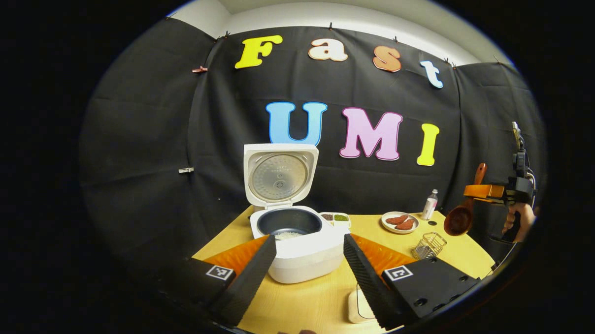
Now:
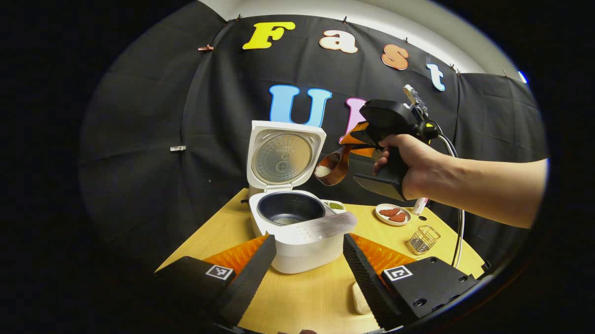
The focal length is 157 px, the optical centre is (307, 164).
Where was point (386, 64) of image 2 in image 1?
[379, 68]
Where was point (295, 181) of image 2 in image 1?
[294, 197]
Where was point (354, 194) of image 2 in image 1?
[360, 204]
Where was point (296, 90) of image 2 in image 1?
[292, 106]
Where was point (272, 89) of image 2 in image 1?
[268, 107]
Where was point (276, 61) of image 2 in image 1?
[269, 78]
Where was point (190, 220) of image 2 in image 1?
[203, 235]
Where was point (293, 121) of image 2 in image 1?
[291, 138]
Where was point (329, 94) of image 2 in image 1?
[324, 107]
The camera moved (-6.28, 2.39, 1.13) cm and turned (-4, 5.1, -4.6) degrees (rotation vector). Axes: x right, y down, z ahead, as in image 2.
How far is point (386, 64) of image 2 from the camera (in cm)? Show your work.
Same point in image 1: (379, 68)
Lens distortion: too large to triangulate
Depth by eye ≈ 67.9 cm
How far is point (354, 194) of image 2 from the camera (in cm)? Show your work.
Same point in image 1: (360, 204)
Lens distortion: too large to triangulate
Depth by eye ≈ 86.7 cm
